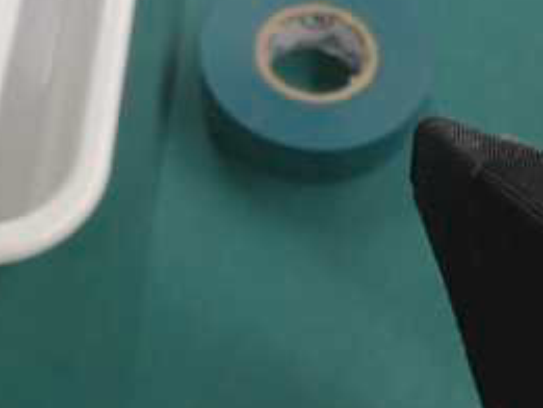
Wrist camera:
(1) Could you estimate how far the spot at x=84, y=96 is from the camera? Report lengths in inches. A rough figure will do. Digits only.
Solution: 15
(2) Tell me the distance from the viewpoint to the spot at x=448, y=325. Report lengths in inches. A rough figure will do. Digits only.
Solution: 15
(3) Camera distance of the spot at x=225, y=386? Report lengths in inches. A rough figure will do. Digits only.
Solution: 15
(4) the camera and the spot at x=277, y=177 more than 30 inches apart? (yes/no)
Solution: no
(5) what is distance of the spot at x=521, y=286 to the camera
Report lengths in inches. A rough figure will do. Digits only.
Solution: 5
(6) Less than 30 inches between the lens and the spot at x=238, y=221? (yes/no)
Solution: yes
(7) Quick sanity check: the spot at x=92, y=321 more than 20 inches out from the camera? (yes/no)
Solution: no
